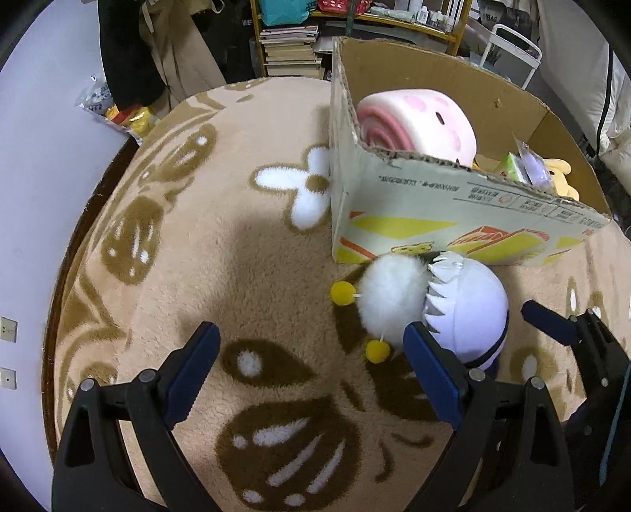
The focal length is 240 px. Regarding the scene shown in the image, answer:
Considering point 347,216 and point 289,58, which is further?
point 289,58

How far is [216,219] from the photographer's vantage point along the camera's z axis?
193 millimetres

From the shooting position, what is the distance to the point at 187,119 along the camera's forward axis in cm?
27.3

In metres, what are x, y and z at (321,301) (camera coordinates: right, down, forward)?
(0.006, 0.030, 0.165)

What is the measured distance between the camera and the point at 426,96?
0.10 metres

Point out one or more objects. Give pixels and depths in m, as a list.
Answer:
- fluffy white pom-pom toy (391, 303): 0.132 m
- cardboard box (434, 205): 0.098 m
- white-haired plush doll (465, 311): 0.100 m
- patterned rug (245, 252): 0.180 m

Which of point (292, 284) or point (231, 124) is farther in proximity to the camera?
point (231, 124)

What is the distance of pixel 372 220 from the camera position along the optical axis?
0.11 meters

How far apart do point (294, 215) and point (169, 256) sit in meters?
0.11

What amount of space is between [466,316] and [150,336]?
0.22 m

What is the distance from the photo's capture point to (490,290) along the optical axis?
0.10 meters

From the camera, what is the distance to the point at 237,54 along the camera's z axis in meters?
0.65

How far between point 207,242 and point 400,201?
0.499ft

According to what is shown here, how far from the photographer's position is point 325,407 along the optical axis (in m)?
0.14

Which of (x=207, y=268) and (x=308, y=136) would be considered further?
(x=308, y=136)

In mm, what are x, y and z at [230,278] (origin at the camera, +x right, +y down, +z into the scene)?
(-60, 16, 173)

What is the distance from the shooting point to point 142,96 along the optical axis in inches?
20.79

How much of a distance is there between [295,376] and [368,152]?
0.14 m
